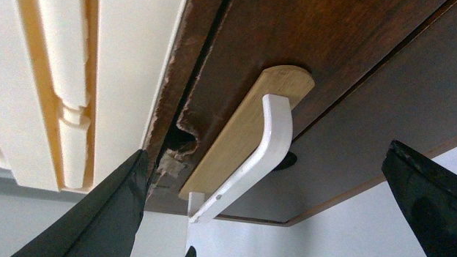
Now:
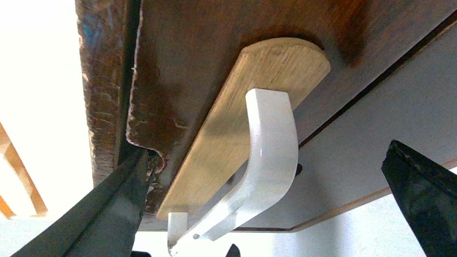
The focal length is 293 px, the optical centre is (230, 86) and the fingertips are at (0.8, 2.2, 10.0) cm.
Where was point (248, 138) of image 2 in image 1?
[262, 125]
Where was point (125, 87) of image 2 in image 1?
[187, 88]
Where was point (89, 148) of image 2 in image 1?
[148, 129]
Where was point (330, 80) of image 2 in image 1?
[315, 92]
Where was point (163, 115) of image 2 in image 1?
[207, 108]
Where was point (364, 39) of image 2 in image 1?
[334, 69]
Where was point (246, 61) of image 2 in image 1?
[265, 77]
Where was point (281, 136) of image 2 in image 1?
[283, 123]
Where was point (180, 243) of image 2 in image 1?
[198, 213]
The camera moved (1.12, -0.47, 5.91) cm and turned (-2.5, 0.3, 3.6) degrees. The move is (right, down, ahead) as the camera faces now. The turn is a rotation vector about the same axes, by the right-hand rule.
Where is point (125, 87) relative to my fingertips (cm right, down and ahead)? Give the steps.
In image 1: (187, 88)
Lens distortion: small
Corrected for the turn = (187, 88) rotated by (2.5, -0.3, -3.6) degrees = (185, 78)
Shift in x = 185 - 125 = 60 px
Pixels from centre = 185 - 230 = -45 px
Depth = (focal length · move right - pixels from centre · move ahead) / shift = (293 · 1.12 - (-45) · 5.91) / 60 = (328.16 - (-265.95)) / 60 = 594.11 / 60 = 9.9 cm
Right of the camera = (x - centre x) · depth / focal length = (125 - 230) · 9.9 / 293 = -3.5 cm
Down from the camera = (y - centre y) · depth / focal length = (87 - 86) · 9.9 / 293 = 0.0 cm
From the fingertips = (right, down, depth) - fingertips = (-3.5, 0.0, 9.9) - (0.8, 2.2, 10.0) = (-4.3, -2.2, -0.1) cm
Between the fingers? no
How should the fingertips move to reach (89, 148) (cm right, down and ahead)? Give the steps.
In image 1: (148, 129)
Lens distortion: small
Corrected for the turn = (148, 129) rotated by (2.5, -0.3, -3.6) degrees = (149, 121)
Shift in x = 149 - 89 = 60 px
Pixels from centre = 149 - 230 = -81 px
Depth = (focal length · move right - pixels from centre · move ahead) / shift = (293 · 1.12 - (-81) · 5.91) / 60 = (328.16 - (-478.71)) / 60 = 806.87 / 60 = 13.4 cm
Right of the camera = (x - centre x) · depth / focal length = (89 - 230) · 13.4 / 293 = -6.4 cm
Down from the camera = (y - centre y) · depth / focal length = (148 - 86) · 13.4 / 293 = 2.8 cm
From the fingertips = (right, down, depth) - fingertips = (-6.4, 2.8, 13.4) - (0.8, 2.2, 10.0) = (-7.2, 0.6, 3.4) cm
Between the fingers? no
